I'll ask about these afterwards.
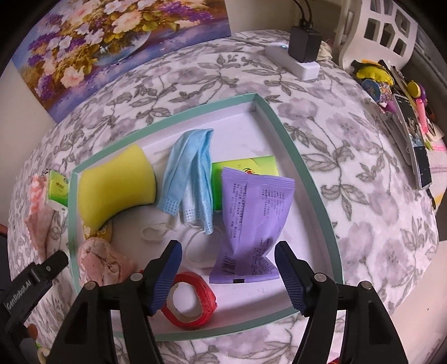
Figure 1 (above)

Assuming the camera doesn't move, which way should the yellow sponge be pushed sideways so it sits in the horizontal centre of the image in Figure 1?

right

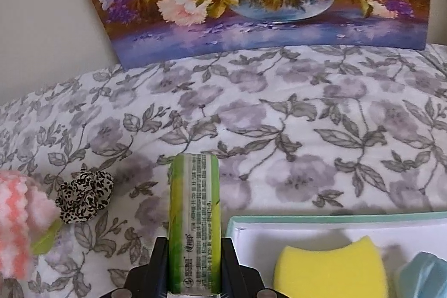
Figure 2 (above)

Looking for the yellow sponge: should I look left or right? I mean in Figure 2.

right

